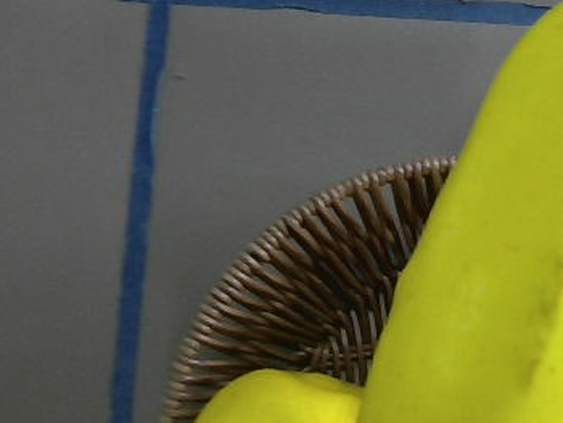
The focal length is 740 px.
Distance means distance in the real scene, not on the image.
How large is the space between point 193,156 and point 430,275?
0.723 ft

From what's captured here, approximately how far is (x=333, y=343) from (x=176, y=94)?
12.8cm

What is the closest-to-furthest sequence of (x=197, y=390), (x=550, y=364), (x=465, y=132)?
(x=550, y=364)
(x=197, y=390)
(x=465, y=132)

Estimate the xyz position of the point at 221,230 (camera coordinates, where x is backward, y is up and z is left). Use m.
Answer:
(-0.324, -0.008, 0.025)

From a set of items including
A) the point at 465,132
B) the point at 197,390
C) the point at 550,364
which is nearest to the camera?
the point at 550,364

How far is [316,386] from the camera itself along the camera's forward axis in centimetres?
24.7

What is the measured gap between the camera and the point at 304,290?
0.957 feet

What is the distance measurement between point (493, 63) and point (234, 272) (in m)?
0.147

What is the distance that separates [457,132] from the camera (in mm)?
317

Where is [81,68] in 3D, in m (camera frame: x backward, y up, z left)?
(-0.338, 0.063, 0.087)

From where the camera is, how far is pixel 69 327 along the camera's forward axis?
0.328m

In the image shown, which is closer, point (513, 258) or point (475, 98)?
point (513, 258)

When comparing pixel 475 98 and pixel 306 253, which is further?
pixel 475 98

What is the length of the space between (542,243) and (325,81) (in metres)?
0.226

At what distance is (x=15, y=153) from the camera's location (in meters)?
0.337

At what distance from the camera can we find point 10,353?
32.9 cm

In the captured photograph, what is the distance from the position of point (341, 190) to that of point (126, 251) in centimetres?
10.6

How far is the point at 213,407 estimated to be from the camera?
0.251 meters

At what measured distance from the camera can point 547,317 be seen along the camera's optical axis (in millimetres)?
107

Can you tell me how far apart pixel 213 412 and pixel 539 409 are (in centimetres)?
15.9

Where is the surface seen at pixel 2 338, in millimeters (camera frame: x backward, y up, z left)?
(-330, -53, 116)

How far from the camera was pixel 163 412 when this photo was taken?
27.5 centimetres

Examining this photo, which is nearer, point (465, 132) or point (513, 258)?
point (513, 258)
